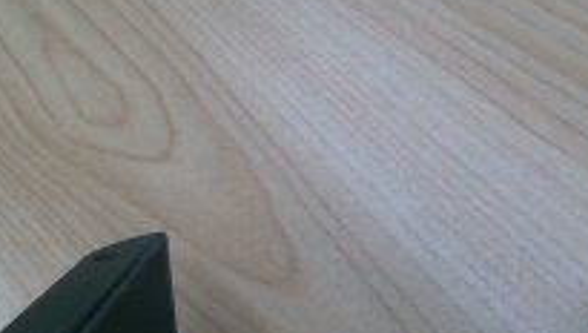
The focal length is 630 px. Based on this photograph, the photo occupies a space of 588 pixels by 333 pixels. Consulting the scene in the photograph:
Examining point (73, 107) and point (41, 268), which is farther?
point (73, 107)

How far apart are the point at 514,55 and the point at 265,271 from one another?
72mm

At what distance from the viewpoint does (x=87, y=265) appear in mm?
78

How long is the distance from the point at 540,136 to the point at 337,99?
0.042 m

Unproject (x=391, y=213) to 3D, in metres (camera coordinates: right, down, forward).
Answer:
(0.018, 0.009, 0.115)

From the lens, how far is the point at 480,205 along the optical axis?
0.374ft

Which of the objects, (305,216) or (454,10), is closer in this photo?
(305,216)

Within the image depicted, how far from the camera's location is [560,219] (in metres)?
0.111

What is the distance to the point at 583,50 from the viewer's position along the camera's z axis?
0.436 feet

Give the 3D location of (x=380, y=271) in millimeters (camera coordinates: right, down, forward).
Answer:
(15, 19, 109)

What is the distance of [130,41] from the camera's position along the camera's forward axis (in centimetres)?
14.4

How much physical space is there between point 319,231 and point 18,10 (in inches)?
3.58

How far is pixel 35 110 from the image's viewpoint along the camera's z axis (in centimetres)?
13.5

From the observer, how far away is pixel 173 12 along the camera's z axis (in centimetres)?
14.9

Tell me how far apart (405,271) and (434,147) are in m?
0.027

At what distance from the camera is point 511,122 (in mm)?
124

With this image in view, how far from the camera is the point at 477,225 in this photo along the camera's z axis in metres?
0.112

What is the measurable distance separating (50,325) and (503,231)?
0.078m

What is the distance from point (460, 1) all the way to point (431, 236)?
0.203 feet

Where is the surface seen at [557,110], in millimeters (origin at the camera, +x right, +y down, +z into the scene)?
(54, -12, 124)
